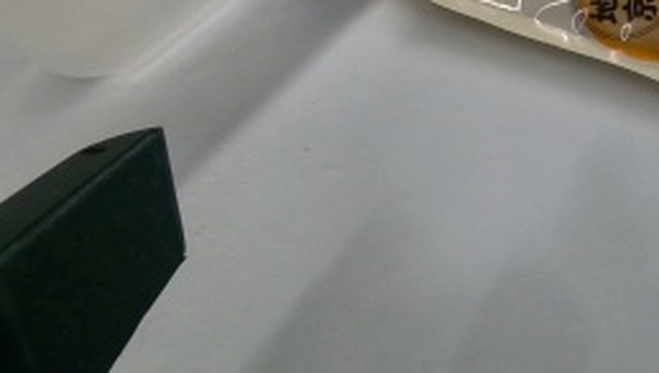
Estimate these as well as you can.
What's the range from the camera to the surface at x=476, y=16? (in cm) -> roughly 14.8 cm
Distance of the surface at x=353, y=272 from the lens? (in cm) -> roughly 13.2 cm
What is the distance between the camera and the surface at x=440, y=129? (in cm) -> roughly 14.4 cm
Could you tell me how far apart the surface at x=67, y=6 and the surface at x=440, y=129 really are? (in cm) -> roughly 9.9 cm
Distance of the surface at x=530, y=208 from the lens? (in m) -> roughly 0.129 m
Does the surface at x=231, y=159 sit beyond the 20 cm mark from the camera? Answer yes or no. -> no
